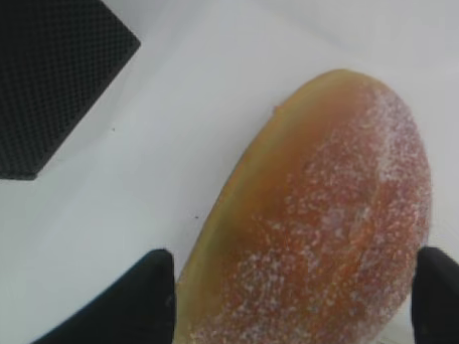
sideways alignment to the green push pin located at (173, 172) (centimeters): not visible
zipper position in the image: no zipper in view
